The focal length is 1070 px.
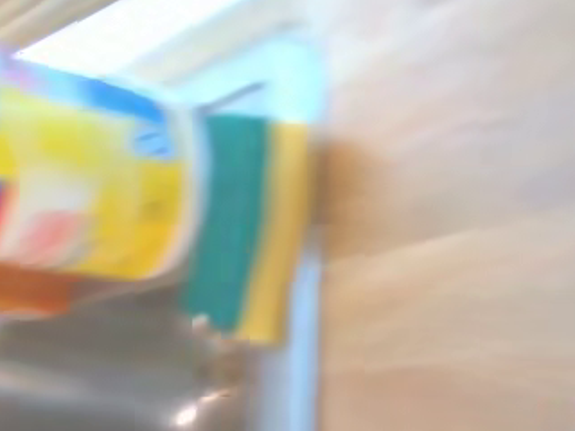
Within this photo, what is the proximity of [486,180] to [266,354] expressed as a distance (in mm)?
146

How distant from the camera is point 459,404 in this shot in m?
0.414

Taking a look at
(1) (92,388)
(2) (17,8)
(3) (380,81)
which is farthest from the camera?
(2) (17,8)

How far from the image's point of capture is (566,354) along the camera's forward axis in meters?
0.376

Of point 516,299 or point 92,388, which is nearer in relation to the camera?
point 516,299

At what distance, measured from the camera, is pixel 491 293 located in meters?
0.410

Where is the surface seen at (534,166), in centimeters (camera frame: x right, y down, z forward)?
(9.3, -1.9, 40.2)

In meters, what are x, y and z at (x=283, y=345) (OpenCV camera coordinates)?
(-0.002, 0.060, 0.497)

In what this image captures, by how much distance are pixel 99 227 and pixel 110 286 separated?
107 mm

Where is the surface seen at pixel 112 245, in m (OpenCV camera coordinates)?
(-0.089, 0.015, 0.561)

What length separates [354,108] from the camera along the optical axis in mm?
495

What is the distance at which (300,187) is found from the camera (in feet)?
1.609

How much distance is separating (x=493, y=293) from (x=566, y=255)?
0.037 m

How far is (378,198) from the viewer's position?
472mm

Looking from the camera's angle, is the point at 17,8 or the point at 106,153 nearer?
the point at 106,153

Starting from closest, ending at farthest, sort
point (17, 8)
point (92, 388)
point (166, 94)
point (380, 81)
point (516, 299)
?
point (516, 299), point (380, 81), point (166, 94), point (92, 388), point (17, 8)

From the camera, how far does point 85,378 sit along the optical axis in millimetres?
738

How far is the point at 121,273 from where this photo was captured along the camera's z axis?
585 millimetres

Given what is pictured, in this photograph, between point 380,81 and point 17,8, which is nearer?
point 380,81

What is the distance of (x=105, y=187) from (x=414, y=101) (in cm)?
16.9

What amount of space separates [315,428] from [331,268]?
0.238 feet

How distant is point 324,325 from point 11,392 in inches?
14.44

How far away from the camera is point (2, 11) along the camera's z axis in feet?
2.890
